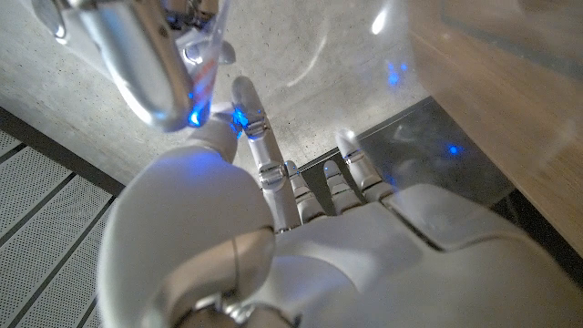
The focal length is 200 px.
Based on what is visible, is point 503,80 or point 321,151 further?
point 321,151

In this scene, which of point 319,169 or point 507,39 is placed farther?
point 319,169

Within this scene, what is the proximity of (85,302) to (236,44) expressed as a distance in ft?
3.963

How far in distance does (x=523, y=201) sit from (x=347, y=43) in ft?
1.871

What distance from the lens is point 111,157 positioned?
3.431ft

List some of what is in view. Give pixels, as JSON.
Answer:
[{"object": "clear plastic screen protector", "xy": [365, 63]}]

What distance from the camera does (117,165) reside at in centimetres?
108.2

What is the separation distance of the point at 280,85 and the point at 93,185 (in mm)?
1108

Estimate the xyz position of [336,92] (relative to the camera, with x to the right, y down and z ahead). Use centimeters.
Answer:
(18.6, -26.6, 76.3)

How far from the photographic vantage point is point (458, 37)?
0.396 metres

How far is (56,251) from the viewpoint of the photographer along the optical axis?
0.890 metres

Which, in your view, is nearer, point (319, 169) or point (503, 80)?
point (503, 80)

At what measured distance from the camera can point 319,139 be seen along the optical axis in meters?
0.900

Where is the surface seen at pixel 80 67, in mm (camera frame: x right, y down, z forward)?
(-779, -352, 766)

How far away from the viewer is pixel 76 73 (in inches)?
30.64

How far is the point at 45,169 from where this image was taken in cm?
95.5

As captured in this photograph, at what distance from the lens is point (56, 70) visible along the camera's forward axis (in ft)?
2.548

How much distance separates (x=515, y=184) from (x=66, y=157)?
66.05 inches
